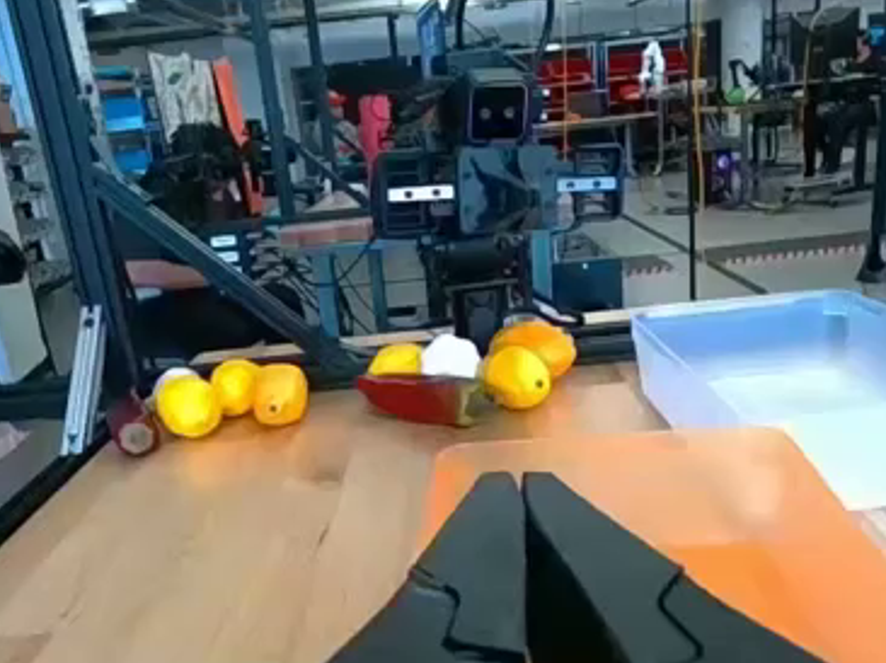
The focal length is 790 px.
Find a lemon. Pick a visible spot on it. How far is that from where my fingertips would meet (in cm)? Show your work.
Where the fingertips would meet: pixel (510, 517), depth: about 10.9 cm
Lemon: pixel (519, 381), depth: about 65.7 cm
Ahead = object depth - fingertip depth = 65.7 - 10.9 = 54.8 cm
Right of the fingertips: about 6.0 cm
Down from the fingertips: about -2.1 cm
Straight-line distance = sqrt(ahead^2 + right^2 + down^2) = sqrt(54.8^2 + 6.0^2 + (-2.1)^2) = 55.2 cm
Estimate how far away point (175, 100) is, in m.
3.090
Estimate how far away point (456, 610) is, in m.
0.067
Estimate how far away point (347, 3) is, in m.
3.888
